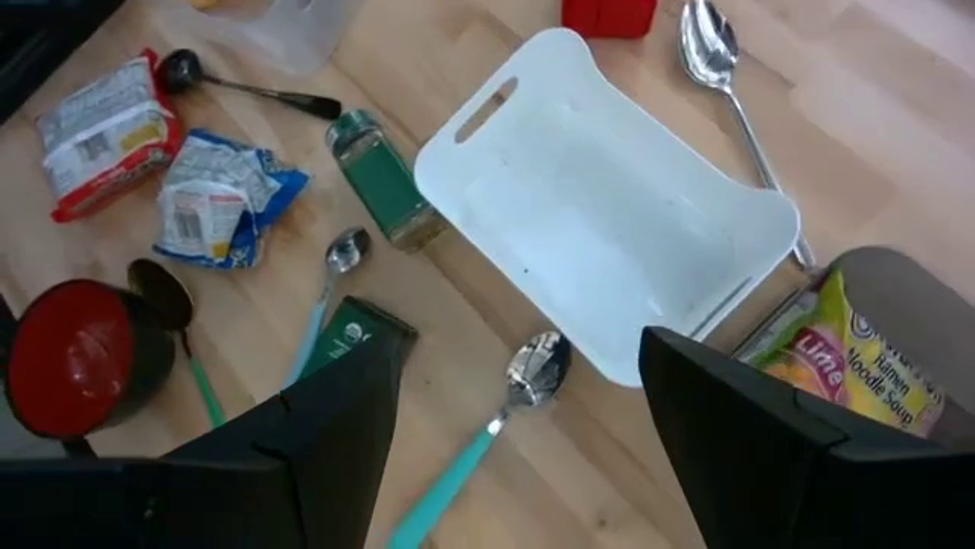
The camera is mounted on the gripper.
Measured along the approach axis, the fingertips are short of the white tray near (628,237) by 0.24 meters.
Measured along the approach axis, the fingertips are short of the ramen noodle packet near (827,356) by 0.12 meters.
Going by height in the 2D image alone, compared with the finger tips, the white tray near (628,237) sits higher.
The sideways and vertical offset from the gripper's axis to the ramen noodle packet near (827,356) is 0.16 meters to the right and 0.07 meters down.
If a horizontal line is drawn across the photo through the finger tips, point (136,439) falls below it.
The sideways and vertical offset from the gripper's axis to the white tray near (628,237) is 0.09 meters to the right and 0.05 meters down.
